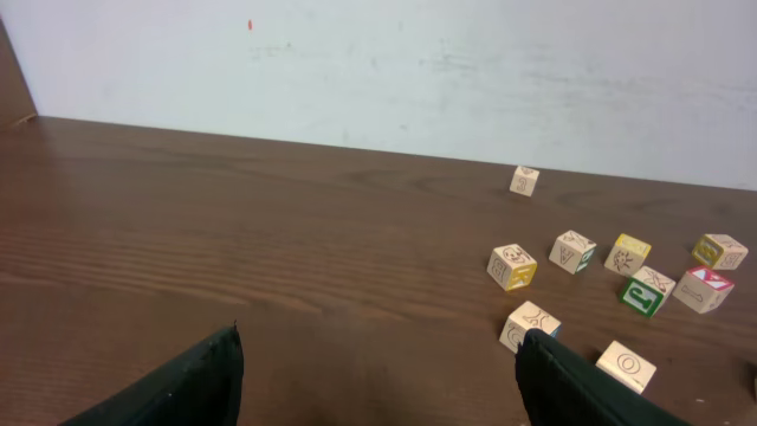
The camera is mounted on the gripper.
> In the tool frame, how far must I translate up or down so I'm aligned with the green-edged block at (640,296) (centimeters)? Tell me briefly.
Shift 15.0cm down.
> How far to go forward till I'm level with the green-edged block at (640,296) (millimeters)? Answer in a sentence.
Counting only the direction the gripper points, the green-edged block at (640,296) is ahead of the jaw tips by 211mm.
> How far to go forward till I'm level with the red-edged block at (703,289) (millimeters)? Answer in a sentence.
Counting only the direction the gripper points, the red-edged block at (703,289) is ahead of the jaw tips by 219mm.
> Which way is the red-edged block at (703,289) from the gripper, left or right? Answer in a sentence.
With the gripper as reference, the red-edged block at (703,289) sits to the right.
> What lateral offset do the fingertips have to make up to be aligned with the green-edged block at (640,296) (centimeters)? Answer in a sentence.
The left/right displacement of the green-edged block at (640,296) relative to the tool tip is 23.8cm to the right.
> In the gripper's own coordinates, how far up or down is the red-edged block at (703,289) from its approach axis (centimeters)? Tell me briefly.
You'd move 14.8cm down.
